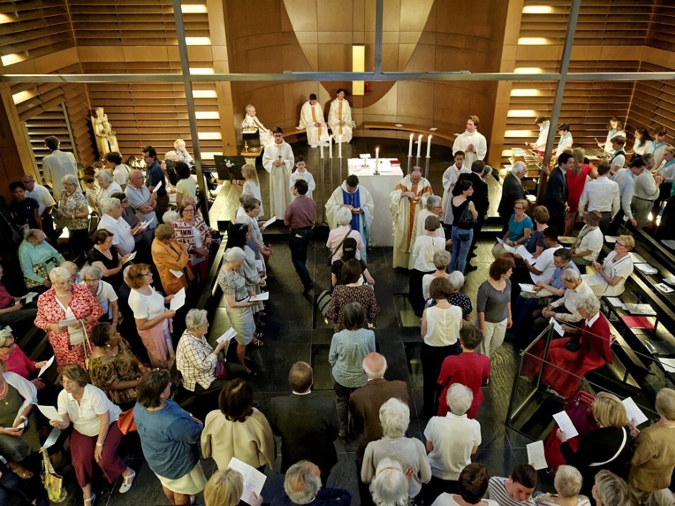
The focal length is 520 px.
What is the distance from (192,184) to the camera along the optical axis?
707cm

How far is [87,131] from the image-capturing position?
35.7 ft

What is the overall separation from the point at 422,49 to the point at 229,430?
1127cm

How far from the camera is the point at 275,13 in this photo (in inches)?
463

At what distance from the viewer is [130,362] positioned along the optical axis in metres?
4.27

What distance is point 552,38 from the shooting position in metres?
10.1

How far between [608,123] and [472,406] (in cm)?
968

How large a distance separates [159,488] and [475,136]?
24.0 feet

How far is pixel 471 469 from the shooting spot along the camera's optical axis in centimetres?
274

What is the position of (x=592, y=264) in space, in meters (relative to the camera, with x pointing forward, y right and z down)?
(6.07, 3.04, 0.13)

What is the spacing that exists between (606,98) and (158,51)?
31.1 feet

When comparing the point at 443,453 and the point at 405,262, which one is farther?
the point at 405,262

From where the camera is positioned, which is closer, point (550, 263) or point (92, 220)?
point (550, 263)

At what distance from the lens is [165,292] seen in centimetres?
554

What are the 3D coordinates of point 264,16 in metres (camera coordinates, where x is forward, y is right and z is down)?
(11.48, -1.61, -5.26)

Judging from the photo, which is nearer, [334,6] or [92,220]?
[92,220]

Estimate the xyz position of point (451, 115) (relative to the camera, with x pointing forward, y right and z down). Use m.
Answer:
(12.39, 2.75, -3.34)

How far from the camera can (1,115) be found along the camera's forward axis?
8098mm

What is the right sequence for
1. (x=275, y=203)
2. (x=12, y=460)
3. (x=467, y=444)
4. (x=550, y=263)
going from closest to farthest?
(x=467, y=444) < (x=12, y=460) < (x=550, y=263) < (x=275, y=203)

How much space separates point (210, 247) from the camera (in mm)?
7506

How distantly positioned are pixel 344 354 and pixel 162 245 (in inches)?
91.9

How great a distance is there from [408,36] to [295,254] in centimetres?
830

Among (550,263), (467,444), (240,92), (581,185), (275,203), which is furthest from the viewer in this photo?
(240,92)
